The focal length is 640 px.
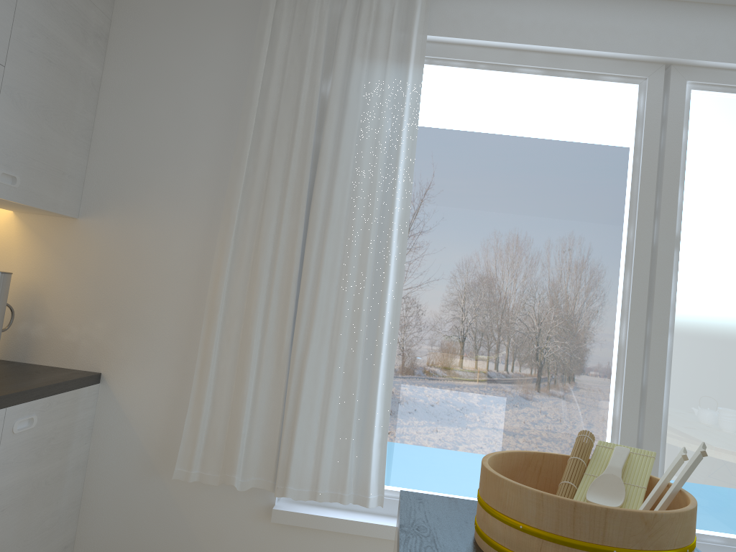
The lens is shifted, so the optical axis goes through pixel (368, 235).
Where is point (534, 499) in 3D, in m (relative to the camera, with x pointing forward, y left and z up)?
(1.04, -0.27, -0.43)

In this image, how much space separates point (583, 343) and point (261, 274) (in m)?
1.30

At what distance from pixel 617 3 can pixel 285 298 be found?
5.84 feet

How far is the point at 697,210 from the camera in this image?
2.56 m

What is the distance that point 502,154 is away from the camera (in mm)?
2630

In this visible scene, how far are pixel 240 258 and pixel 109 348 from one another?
0.65m

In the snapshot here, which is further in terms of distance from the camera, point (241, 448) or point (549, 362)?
point (549, 362)

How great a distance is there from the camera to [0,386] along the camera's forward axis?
204 centimetres

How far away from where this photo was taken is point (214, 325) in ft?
8.02

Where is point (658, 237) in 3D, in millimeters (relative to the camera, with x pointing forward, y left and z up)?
(2526, -1154, -7)

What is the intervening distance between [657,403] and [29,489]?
2275mm

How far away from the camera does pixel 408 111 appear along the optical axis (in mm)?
2531

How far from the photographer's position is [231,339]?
2.45 meters

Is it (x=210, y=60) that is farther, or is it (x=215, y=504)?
(x=210, y=60)

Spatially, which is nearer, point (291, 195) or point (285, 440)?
point (285, 440)

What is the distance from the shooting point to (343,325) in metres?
2.39

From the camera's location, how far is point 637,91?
2627 mm

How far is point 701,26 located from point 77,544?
319 centimetres

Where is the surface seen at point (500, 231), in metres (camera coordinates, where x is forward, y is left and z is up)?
(2.60, -0.54, 0.02)

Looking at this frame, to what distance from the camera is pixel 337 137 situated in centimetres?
251

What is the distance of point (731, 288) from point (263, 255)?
1.85 m
